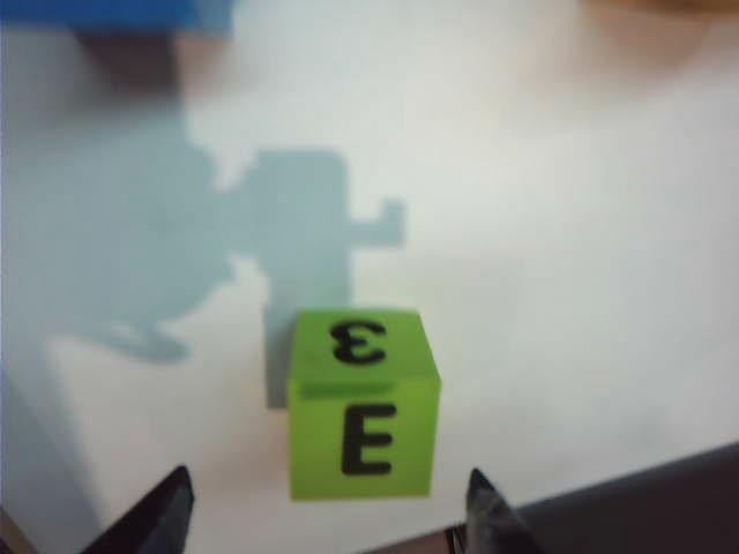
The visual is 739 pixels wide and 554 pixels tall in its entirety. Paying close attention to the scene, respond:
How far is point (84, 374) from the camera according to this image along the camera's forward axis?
0.215m

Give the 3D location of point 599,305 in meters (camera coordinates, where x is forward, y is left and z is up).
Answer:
(0.223, -0.093, -0.011)

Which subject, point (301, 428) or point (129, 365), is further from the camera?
point (129, 365)

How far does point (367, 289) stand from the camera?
210 millimetres

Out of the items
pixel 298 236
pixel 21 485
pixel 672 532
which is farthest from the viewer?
pixel 672 532

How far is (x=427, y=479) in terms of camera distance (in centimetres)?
18.3

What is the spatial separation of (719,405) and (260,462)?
0.220 m

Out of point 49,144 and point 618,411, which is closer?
point 49,144

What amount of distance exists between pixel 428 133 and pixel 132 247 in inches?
4.61

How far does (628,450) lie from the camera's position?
26.0 centimetres

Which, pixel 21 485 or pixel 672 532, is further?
pixel 672 532

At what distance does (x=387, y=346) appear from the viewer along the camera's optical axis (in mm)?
188

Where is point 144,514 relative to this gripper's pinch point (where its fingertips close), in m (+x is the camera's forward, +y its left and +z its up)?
(-0.014, 0.027, 0.002)

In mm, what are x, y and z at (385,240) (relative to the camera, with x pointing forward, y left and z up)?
(203, -2, 15)

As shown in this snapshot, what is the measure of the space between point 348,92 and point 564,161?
3.29 inches

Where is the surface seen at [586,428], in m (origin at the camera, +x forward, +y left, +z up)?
(0.251, -0.098, -0.072)

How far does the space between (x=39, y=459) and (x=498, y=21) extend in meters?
0.257

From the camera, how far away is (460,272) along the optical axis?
21.1cm

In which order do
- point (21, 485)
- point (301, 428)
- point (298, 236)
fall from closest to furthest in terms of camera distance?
point (301, 428) < point (298, 236) < point (21, 485)

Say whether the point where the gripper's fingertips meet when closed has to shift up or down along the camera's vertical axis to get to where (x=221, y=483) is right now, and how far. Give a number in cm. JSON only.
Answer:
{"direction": "down", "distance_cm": 5.8}

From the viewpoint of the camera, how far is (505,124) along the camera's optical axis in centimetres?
18.9

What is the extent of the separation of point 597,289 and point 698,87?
8.3 centimetres

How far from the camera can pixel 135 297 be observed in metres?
0.203

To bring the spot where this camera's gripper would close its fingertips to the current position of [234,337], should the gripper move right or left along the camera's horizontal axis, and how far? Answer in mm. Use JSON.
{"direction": "left", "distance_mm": 50}

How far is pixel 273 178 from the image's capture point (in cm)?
18.9

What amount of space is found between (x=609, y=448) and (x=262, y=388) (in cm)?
16.9

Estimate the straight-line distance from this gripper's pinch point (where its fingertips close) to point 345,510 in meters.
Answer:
0.182
